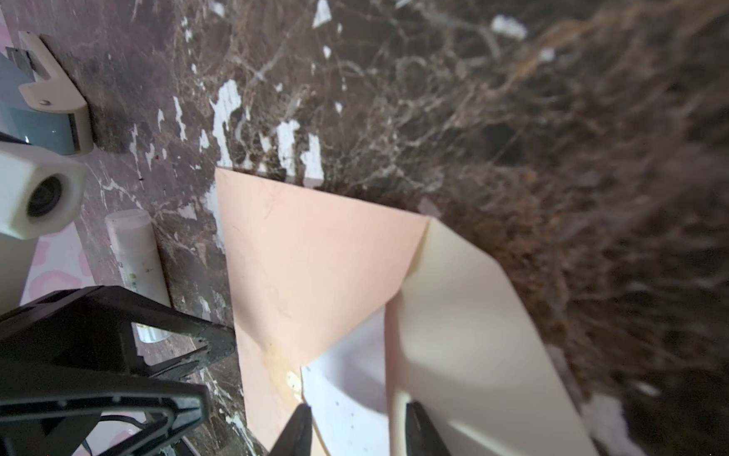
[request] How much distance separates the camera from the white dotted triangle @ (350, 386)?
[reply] Approx. 107 mm.
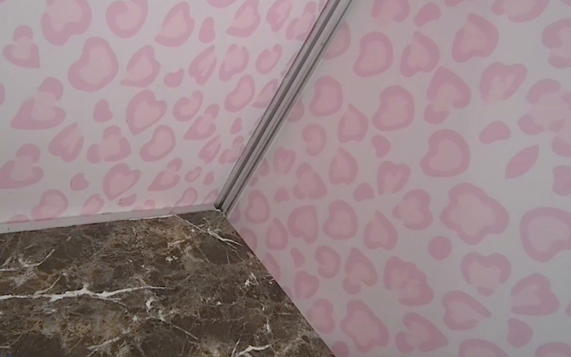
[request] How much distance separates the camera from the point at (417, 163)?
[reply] Approx. 732 mm.
